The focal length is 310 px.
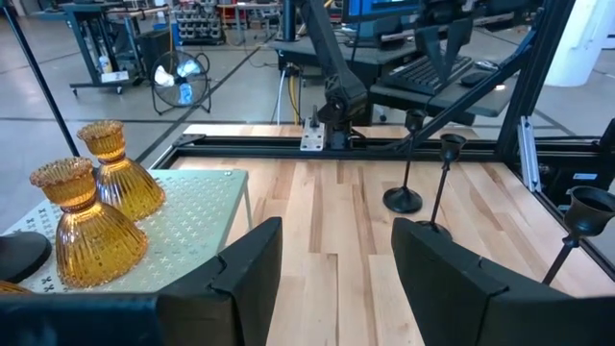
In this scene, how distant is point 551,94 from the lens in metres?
3.543

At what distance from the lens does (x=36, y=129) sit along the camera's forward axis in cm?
291.6

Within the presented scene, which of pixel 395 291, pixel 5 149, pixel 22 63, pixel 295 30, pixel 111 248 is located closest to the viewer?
pixel 111 248

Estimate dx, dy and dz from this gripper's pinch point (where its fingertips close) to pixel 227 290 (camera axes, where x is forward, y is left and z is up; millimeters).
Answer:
(-51, 26, -3)

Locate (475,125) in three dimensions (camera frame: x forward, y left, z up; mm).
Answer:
(807, -430, 132)

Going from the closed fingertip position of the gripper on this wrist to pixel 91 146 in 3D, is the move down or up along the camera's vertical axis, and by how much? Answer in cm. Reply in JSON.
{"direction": "up", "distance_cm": 4.6}

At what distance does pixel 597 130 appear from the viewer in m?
2.760

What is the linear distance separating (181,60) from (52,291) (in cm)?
352.5

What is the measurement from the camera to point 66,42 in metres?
4.849

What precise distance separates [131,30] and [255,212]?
397.5 cm

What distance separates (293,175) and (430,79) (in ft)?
1.726

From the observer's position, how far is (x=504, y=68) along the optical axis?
58.2 centimetres

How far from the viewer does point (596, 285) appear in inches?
15.70

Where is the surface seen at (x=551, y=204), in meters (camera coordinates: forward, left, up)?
(0.540, -0.422, -0.050)

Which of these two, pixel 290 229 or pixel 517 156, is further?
pixel 517 156

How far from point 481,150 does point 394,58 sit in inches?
16.62

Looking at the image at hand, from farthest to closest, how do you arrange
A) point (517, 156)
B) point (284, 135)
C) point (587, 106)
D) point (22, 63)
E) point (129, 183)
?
point (22, 63)
point (587, 106)
point (284, 135)
point (517, 156)
point (129, 183)

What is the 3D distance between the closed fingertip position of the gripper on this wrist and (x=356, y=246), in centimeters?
37.1

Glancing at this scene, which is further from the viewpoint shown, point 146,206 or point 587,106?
point 587,106

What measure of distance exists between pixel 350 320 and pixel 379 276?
0.258 feet

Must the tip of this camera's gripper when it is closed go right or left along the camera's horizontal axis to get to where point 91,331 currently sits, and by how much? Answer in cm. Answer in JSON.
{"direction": "left", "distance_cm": 3.6}

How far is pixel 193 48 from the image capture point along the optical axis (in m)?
5.063

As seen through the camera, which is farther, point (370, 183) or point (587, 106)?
point (587, 106)

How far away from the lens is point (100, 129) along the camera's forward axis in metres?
0.291

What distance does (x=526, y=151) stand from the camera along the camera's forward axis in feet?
1.970

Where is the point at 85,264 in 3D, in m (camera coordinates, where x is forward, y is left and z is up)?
(0.240, 0.176, -0.069)

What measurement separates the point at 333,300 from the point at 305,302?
1.42 inches
